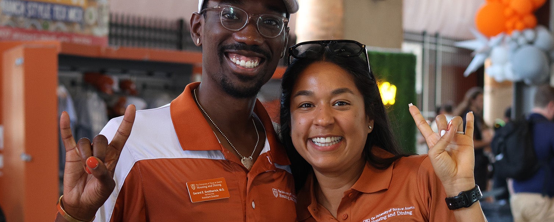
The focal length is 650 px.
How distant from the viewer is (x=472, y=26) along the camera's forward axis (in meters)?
15.2

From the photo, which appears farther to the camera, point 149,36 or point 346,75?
point 149,36

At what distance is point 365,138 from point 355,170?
0.11m

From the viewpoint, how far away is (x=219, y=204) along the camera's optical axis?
177 cm

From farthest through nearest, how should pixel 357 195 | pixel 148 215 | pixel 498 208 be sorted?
pixel 498 208 → pixel 357 195 → pixel 148 215

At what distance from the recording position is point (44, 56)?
5931 mm

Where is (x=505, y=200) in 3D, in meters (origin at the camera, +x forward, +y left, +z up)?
(6.33, -2.22, -0.87)

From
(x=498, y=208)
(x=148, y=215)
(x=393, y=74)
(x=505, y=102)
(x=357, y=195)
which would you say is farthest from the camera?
(x=505, y=102)

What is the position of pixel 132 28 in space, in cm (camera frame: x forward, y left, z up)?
(915, 202, 116)

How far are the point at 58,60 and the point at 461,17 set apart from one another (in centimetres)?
1106

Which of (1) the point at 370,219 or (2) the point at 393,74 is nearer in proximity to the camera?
(1) the point at 370,219

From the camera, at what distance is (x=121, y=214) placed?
1.70 metres

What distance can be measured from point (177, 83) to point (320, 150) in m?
5.97

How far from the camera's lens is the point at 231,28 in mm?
1925

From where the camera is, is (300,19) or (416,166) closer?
(416,166)

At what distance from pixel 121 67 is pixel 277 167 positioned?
17.4ft

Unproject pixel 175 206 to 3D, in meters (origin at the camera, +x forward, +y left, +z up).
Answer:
(1.73, 0.27, -0.25)

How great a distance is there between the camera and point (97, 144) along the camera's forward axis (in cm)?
148

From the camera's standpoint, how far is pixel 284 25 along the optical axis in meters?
2.02

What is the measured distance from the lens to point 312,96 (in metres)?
2.03

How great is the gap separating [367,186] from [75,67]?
5.30m

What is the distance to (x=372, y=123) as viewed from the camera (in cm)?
217

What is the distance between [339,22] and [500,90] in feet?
30.3
